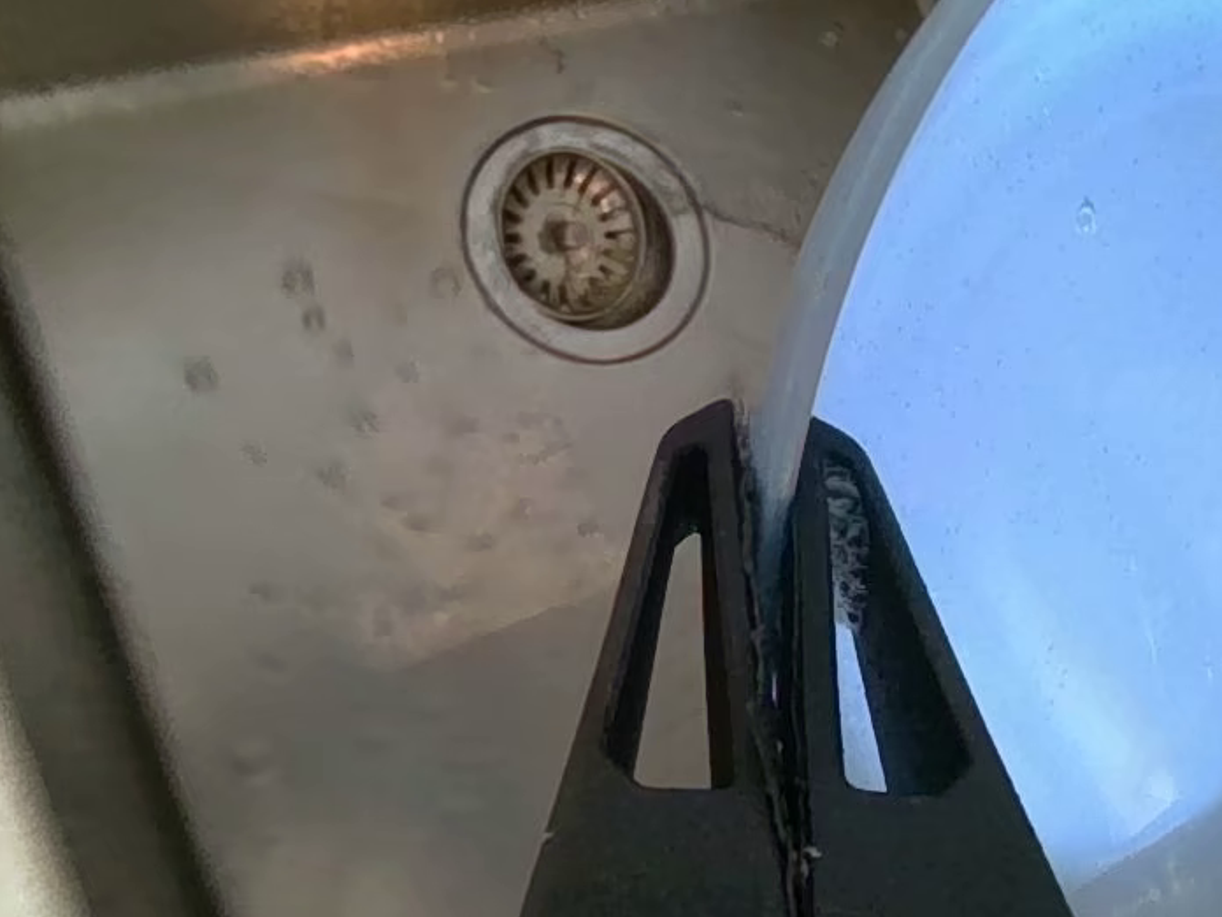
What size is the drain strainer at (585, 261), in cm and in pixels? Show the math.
Actual span ~ 11.7 cm
Edges: (585, 120), (585, 361)
Span in pixels = 361 - 120 = 241 px
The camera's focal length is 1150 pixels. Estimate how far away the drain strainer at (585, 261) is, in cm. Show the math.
Distance from the camera = focal length * actual span / span in pixels = 1150 * 11.7 / 241 = 55.8 cm
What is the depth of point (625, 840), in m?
0.084
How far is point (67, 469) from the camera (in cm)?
42.6
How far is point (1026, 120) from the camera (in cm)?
14.8
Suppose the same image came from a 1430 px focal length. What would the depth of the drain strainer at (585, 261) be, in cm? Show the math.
Distance from the camera = focal length * actual span / span in pixels = 1430 * 11.7 / 241 = 69.4 cm
